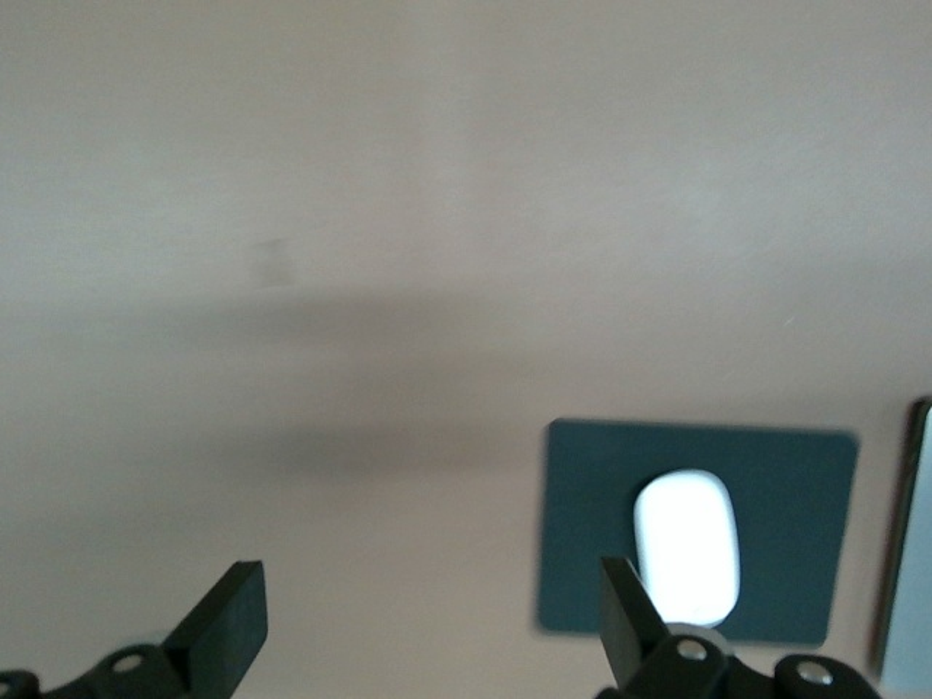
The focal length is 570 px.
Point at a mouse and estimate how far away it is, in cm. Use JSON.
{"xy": [688, 546], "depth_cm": 36.6}
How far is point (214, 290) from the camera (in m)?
0.367
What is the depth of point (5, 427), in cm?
39.1
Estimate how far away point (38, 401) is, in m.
0.387
